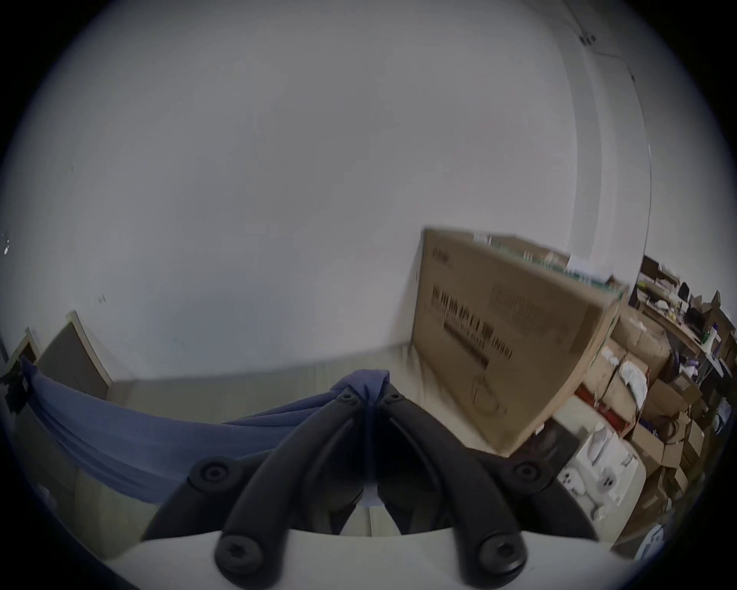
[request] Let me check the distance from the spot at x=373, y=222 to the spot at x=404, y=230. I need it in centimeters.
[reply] around 11.1 cm
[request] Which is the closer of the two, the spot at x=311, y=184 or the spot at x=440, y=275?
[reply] the spot at x=311, y=184
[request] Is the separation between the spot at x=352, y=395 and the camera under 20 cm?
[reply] yes
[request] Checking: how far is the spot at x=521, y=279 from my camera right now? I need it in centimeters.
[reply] around 38.3 cm
